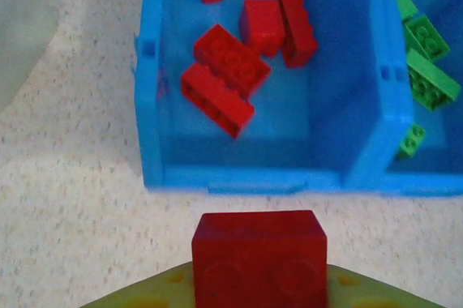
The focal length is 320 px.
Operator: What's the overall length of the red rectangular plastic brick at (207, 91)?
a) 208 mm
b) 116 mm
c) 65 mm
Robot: c)
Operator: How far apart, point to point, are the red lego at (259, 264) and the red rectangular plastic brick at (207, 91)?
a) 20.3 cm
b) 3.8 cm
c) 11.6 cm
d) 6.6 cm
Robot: a)
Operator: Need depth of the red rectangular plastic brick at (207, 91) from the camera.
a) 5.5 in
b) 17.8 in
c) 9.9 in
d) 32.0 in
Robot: c)
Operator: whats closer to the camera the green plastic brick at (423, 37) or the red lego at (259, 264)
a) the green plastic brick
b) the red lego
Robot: b)
